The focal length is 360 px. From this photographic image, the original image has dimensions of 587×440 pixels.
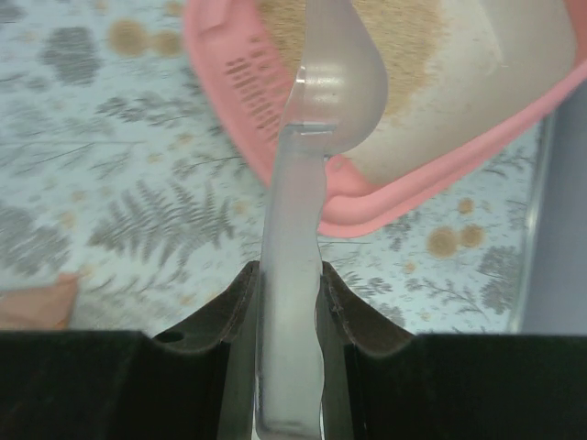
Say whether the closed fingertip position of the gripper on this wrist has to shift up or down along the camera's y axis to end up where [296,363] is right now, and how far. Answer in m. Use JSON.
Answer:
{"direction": "down", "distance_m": 0.027}

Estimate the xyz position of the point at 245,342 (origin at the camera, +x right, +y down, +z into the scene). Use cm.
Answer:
(-1.2, 2.8, 8.6)

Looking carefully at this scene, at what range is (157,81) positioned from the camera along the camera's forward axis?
1.267ft

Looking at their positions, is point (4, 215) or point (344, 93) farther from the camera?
point (4, 215)

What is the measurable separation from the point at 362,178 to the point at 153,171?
22.4cm

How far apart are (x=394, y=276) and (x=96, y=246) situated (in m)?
0.344

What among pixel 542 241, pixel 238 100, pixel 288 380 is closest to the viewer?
pixel 288 380

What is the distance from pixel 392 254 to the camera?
0.439m

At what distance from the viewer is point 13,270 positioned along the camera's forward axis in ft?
1.239

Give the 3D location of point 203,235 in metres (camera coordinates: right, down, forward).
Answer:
(-0.102, 0.012, 0.404)

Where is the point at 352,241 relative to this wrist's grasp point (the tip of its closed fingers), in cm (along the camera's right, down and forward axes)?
(7.2, 0.2, 28.2)

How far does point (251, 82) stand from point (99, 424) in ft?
1.039

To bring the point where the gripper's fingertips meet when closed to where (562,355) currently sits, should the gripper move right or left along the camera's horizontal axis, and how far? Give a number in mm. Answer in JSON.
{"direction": "right", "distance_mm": 26}

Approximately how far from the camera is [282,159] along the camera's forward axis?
0.471 ft

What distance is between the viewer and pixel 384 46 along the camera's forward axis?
1.356ft

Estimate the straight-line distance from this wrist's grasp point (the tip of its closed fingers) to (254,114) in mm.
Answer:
204

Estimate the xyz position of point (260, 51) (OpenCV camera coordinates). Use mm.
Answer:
(-29, -152, 315)

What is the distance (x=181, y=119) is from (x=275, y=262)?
31.5cm

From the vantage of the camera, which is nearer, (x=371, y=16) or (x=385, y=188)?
(x=385, y=188)

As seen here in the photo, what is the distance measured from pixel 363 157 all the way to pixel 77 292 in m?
0.353

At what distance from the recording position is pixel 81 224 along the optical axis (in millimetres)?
385

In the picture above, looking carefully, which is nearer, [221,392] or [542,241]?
[221,392]

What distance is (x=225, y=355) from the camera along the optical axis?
63mm

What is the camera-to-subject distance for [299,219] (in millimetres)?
135

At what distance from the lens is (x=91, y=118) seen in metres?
0.379

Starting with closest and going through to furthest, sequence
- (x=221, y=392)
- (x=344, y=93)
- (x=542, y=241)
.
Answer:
(x=221, y=392) < (x=344, y=93) < (x=542, y=241)

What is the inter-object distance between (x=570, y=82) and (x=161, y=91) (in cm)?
38.6
